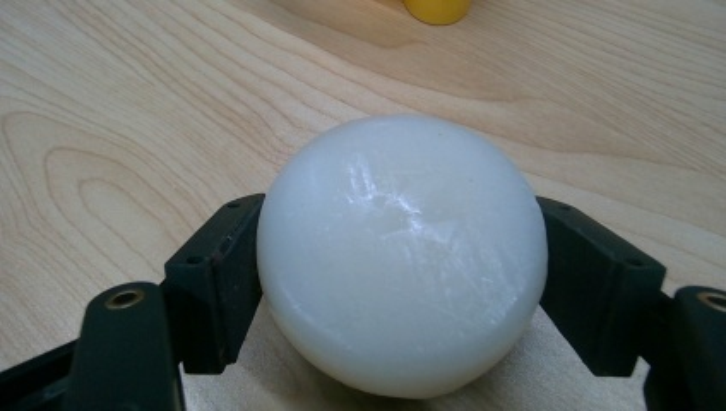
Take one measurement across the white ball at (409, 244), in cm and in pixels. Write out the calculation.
Physical size ≈ 6.1 cm
Edges: (301, 353), (501, 153)
Size in pixels = √((501 − 301)² + (353 − 153)²) = 283 px
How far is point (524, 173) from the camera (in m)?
0.127
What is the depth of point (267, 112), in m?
0.142
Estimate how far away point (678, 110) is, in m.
0.139
